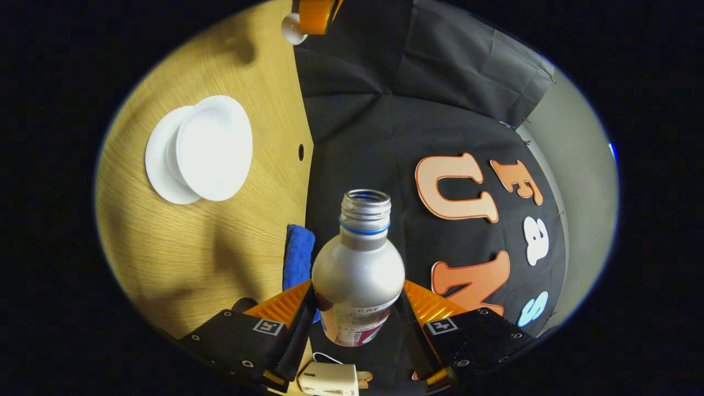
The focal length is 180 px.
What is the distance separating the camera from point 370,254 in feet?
0.284

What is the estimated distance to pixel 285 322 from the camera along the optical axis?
7.0 centimetres

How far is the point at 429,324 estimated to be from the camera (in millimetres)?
63

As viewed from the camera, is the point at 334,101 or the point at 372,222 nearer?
the point at 372,222

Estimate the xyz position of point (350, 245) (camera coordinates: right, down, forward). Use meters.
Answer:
(-0.002, 0.024, 0.086)

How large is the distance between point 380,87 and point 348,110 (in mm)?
214

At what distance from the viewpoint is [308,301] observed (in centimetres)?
10.2

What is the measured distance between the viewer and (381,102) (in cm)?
67.9

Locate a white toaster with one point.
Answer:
(329, 379)

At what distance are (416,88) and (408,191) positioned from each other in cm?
59.8

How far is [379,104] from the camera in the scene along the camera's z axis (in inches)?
26.57

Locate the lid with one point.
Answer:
(292, 28)

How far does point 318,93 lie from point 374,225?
0.821m

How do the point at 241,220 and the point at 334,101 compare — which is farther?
the point at 334,101

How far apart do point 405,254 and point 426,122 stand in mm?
610

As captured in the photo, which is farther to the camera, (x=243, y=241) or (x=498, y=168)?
(x=498, y=168)

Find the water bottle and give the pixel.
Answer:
(358, 275)

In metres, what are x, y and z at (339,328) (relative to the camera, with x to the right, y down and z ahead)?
(-0.012, 0.107, 0.101)

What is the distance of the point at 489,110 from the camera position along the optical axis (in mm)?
685

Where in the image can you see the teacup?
[213, 147]

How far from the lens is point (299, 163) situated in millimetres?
500
